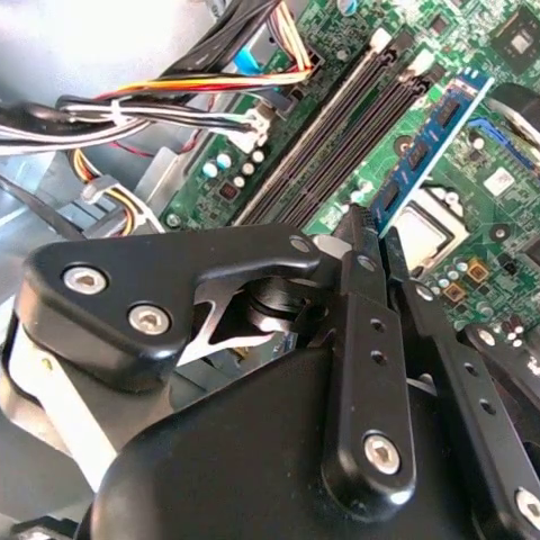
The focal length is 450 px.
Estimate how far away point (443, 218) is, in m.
0.249
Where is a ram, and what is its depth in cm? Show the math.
Location: (435, 140)
Edge pixels: (374, 221), (478, 72)
Span in pixels = √((478 − 374)² + (221 − 72)²) = 182 px
Actual span ≈ 6.1 cm
Distance = focal length × actual span / span in pixels = 450 × 6.1 / 182 = 15.1 cm
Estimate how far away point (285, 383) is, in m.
0.080
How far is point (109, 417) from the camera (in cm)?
6.7
